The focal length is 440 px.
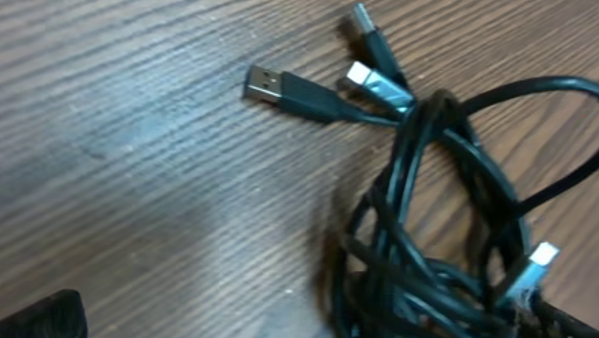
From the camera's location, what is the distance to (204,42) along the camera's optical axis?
170 mm

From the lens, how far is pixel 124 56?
0.16 m

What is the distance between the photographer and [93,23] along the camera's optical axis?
15.8cm

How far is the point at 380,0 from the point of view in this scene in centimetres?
19.8

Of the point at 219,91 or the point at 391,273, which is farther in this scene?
the point at 219,91

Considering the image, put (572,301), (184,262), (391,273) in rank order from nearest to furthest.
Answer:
(391,273)
(184,262)
(572,301)

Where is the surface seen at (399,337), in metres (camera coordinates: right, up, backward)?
(0.037, -0.062, -0.162)

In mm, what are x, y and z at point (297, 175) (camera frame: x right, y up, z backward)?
(-1, -2, -178)

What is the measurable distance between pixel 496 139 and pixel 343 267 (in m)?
0.10

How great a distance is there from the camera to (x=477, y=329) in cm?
15.1

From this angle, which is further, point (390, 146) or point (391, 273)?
point (390, 146)

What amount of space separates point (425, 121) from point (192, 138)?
8.4 cm

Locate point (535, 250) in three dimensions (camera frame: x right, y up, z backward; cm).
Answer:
(8.3, -2.9, -15.4)

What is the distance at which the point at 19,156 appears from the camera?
0.484ft

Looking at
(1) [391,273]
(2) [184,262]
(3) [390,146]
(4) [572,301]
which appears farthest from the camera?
(4) [572,301]

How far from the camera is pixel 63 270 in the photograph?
0.15 meters

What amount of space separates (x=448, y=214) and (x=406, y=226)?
0.02m

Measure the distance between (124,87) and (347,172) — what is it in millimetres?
92

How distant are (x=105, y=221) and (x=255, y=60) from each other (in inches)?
3.22

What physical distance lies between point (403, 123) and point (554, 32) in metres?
0.14

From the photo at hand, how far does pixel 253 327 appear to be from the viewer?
0.17m

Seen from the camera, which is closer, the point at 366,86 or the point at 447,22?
the point at 366,86

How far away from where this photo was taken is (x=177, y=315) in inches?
6.29
